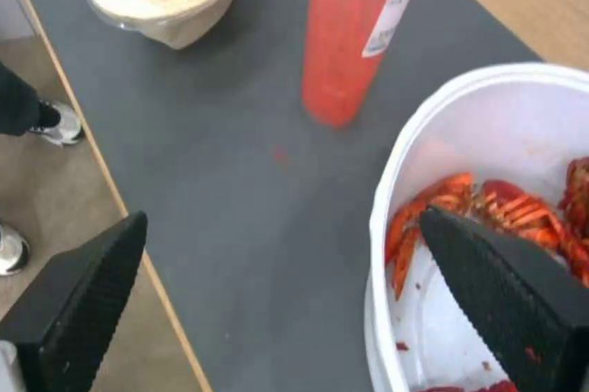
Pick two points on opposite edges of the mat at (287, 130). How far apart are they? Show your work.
Physical size ≈ 40.4 cm
Edge pixels: (127, 205), (506, 30)
Size in the image = √((506 − 127)² + (205 − 30)²) = 417 px
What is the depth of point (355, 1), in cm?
20.9
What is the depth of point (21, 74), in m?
1.307
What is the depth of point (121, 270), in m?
0.105
